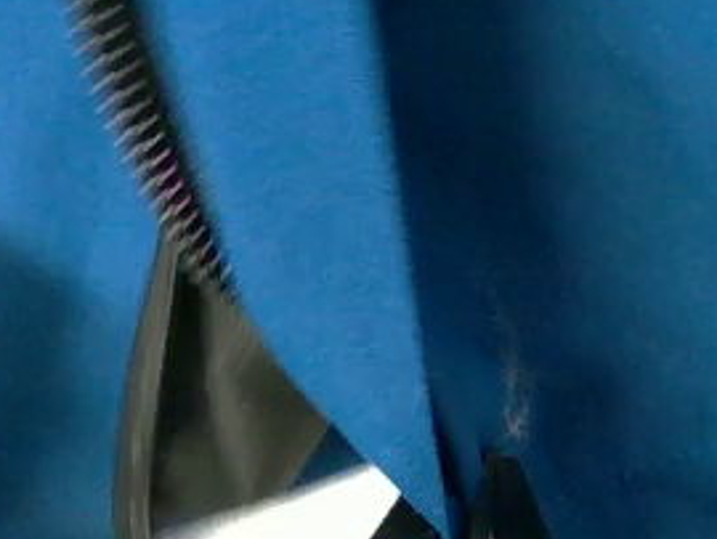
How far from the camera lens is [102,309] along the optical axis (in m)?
0.24

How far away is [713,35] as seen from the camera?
0.16 meters

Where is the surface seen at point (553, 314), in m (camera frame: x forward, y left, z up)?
(0.176, -0.034, -0.008)

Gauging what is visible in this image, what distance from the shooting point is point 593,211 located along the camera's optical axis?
173 mm

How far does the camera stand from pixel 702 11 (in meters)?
0.16

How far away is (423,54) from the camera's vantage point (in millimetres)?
177

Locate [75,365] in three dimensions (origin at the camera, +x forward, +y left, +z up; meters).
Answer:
(0.245, 0.063, -0.022)

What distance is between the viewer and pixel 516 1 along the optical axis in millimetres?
172

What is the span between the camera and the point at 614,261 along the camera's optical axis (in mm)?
173

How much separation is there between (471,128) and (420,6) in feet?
0.07

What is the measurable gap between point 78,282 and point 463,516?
0.14 m

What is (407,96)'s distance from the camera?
0.18 metres

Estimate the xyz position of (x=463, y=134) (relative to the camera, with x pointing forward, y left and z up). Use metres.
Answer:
(0.177, -0.018, 0.023)

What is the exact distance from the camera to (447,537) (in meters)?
0.11
